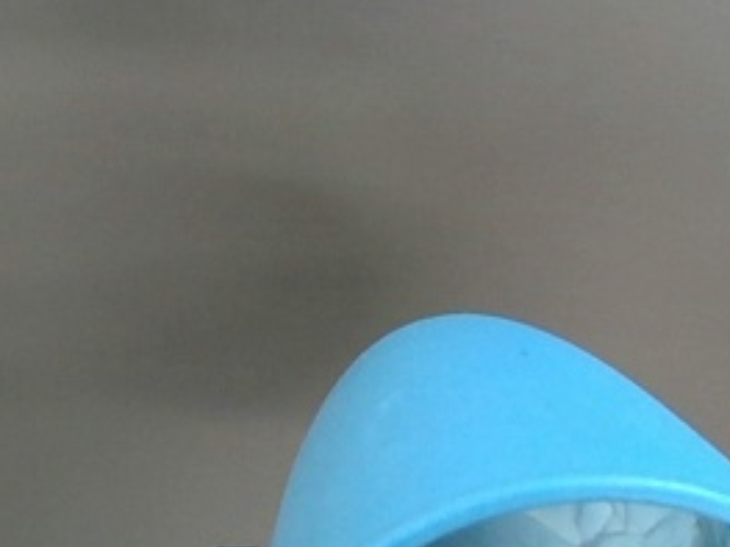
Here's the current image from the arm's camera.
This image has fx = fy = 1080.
Query: Guess how far the surface at (631, 392) is from the lens. Use centimetres.
Result: Roughly 19.6 centimetres.
Query: Guess how far the surface at (700, 426) is from the lens. Use centimetres.
Result: Roughly 39.5 centimetres.
Query: Guess how far the surface at (351, 320) is from the lens. Use centimetres.
Result: Roughly 35.5 centimetres.
Query: Guess how far the surface at (176, 234) is from the lens. Use centimetres.
Result: Roughly 33.3 centimetres.
Query: Guess how far the surface at (201, 440) is from the lens. Use centimetres.
Result: Roughly 36.5 centimetres.
Query: Guess how far the surface at (12, 62) is from the lens. Use centimetres.
Result: Roughly 30.3 centimetres.
Query: Find the depth of the surface at (553, 184). Use centimetres.
Result: Roughly 34.5 centimetres.
Query: what is distance between the surface at (201, 440) and the surface at (12, 62)
Use centimetres.
Result: Roughly 14.0 centimetres.
